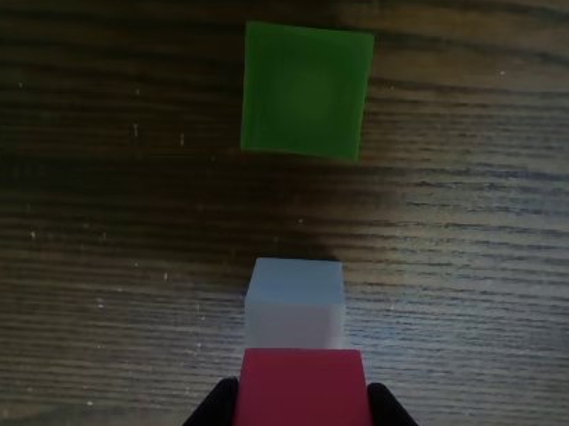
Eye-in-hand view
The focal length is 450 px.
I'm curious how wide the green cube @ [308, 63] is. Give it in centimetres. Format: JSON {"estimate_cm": 2.5}
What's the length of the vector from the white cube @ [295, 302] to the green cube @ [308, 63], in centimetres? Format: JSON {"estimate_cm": 5.7}
